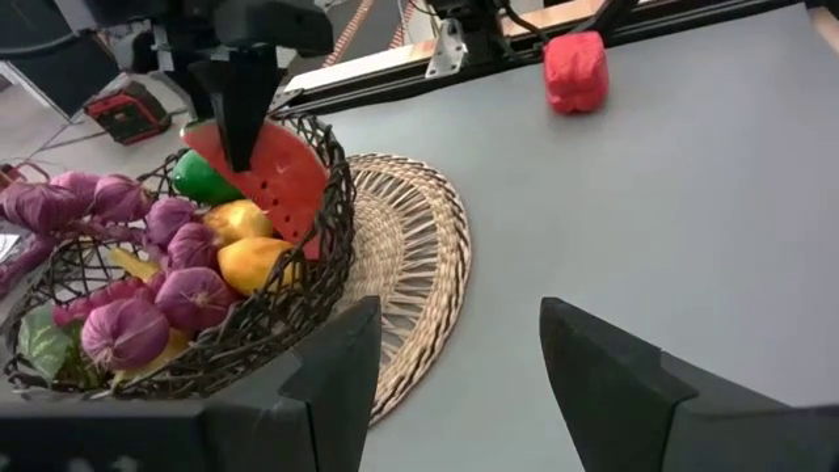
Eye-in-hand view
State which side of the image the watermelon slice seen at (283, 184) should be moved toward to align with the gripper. Right.
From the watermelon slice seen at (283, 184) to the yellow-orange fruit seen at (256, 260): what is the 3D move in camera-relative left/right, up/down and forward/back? Left: 31mm, down: 62mm, forward: 22mm.
